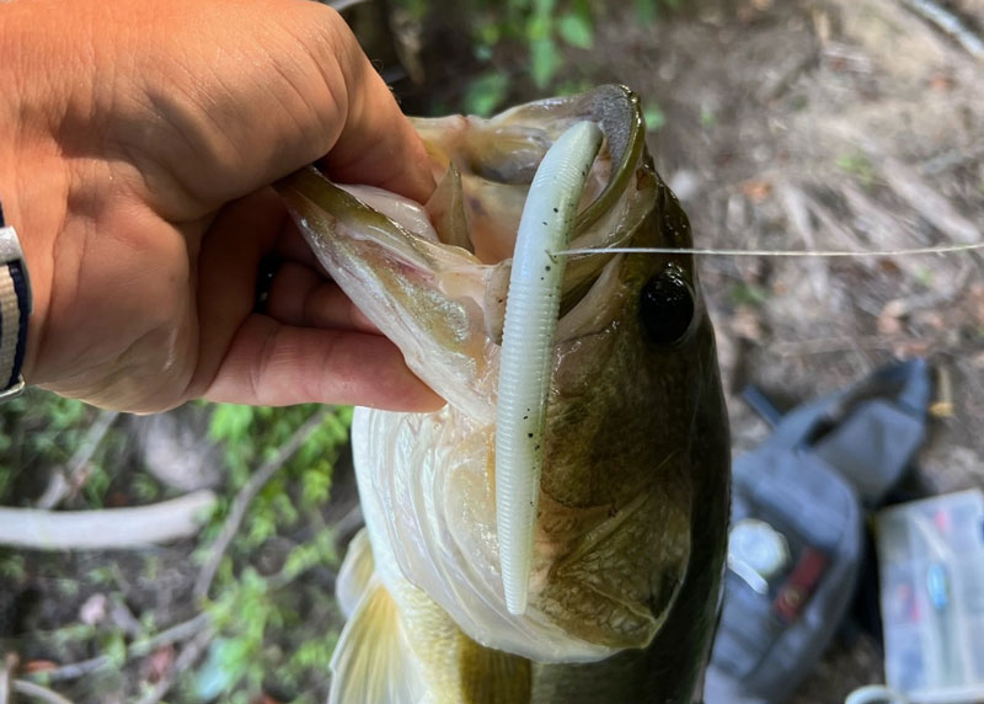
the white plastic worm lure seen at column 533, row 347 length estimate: 12 centimetres
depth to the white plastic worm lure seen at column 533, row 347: 29 centimetres
